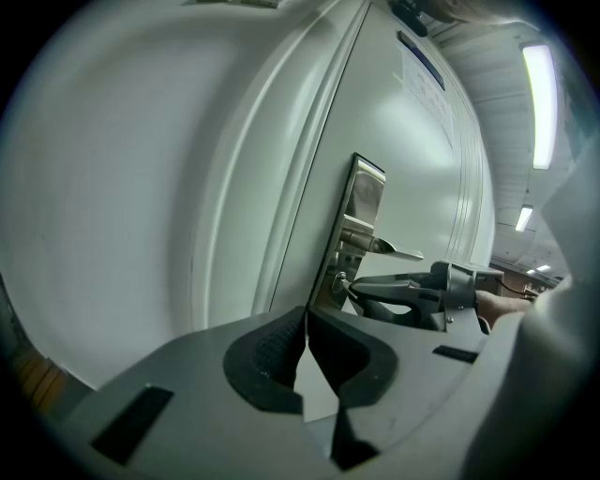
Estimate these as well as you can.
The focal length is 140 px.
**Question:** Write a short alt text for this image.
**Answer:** Fisheye view from a gripper facing a pale door with a shiny handle, under bright ceiling lights.

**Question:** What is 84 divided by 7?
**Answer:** 12

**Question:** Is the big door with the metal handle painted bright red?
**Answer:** No, the door is a pale whitish colour, not red.

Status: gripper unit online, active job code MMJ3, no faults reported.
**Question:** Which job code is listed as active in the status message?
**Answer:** MMJ3

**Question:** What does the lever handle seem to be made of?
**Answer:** Shiny metal

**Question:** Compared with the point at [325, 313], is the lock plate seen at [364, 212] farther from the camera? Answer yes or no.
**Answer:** Yes

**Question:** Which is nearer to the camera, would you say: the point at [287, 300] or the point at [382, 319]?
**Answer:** The point at [382, 319]

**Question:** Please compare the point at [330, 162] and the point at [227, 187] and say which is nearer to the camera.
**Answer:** The point at [227, 187]

